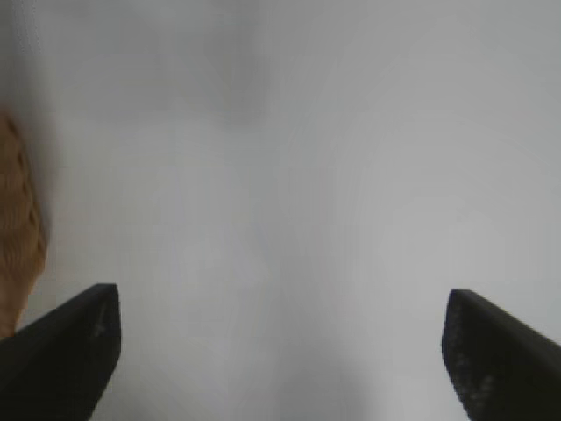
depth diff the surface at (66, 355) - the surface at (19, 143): -201 millimeters
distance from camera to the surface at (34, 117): 300 millimeters
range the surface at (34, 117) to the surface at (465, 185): 291 millimeters
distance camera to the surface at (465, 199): 308 millimeters
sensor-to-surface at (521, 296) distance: 322 millimeters
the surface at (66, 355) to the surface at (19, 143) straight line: 247 millimeters
